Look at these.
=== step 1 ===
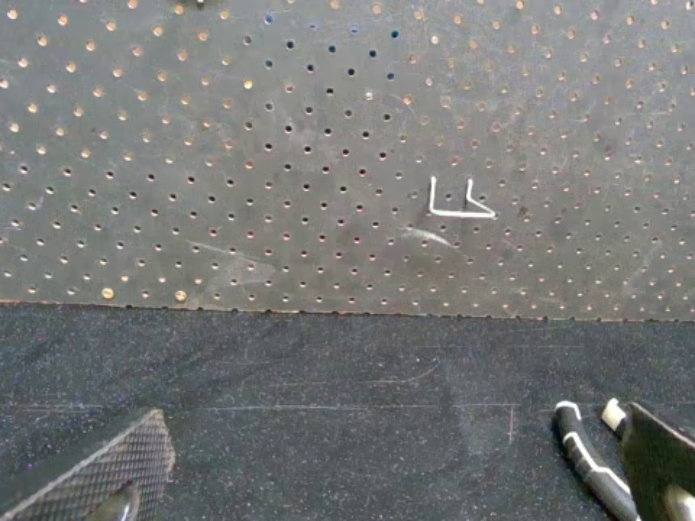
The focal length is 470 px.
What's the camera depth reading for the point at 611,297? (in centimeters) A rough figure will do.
Relative to the camera, the point at 611,297 sits at a depth of 39 cm.

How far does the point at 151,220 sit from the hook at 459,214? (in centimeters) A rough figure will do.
The Euclidean distance from the hook at 459,214 to the point at 151,220 measures 22 cm.

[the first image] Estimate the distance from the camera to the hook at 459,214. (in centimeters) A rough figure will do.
Relative to the camera, the hook at 459,214 sits at a depth of 34 cm.

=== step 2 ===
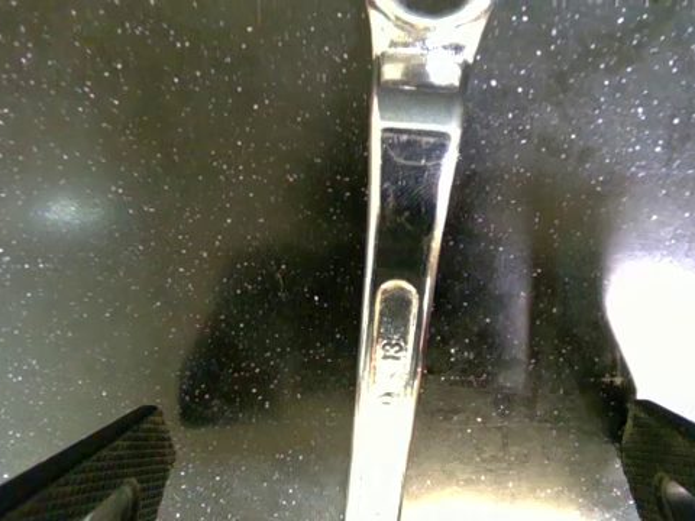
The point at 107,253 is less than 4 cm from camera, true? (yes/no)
no

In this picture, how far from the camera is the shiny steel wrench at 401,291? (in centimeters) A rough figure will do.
In this image, the depth of the shiny steel wrench at 401,291 is roughly 9 cm.

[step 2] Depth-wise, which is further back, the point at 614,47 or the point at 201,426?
Of the point at 614,47 and the point at 201,426, the camera is farther from the point at 201,426.

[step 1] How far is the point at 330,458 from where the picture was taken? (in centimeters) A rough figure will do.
From where the picture was taken, the point at 330,458 is about 27 cm away.

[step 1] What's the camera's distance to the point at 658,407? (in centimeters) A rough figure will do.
The point at 658,407 sits 31 cm from the camera.

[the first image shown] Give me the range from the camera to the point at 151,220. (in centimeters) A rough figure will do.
The range from the camera to the point at 151,220 is 34 cm.

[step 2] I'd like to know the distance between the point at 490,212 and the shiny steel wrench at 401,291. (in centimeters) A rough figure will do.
Measured in 3D, the distance from the point at 490,212 to the shiny steel wrench at 401,291 is 2 cm.

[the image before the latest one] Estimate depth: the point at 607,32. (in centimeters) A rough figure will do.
Measured from the camera, the point at 607,32 is 30 cm away.

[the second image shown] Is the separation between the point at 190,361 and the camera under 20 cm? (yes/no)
yes

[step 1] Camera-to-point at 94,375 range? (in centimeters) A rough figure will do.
The picture puts the point at 94,375 at a depth of 31 cm.

